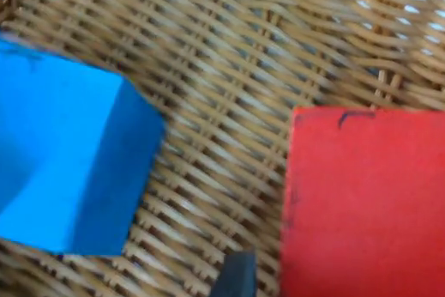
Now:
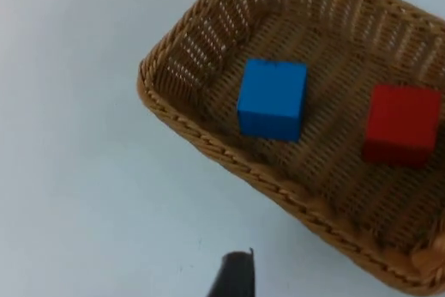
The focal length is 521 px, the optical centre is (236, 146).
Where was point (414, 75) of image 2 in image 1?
[412, 53]
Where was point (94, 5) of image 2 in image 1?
out of view
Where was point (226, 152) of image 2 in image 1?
out of view
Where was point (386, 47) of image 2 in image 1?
out of view
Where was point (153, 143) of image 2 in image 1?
out of view
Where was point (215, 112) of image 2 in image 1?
out of view
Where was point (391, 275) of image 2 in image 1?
out of view
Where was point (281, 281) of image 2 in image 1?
out of view
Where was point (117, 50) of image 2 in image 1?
out of view
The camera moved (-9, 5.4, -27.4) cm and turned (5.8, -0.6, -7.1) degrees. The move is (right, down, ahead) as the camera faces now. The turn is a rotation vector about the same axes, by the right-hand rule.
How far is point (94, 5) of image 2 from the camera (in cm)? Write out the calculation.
In image 1: out of view, so can't triangulate
Depth: about 55.4 cm
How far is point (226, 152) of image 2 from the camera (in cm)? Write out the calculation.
In image 1: out of view, so can't triangulate
Depth: about 39.8 cm
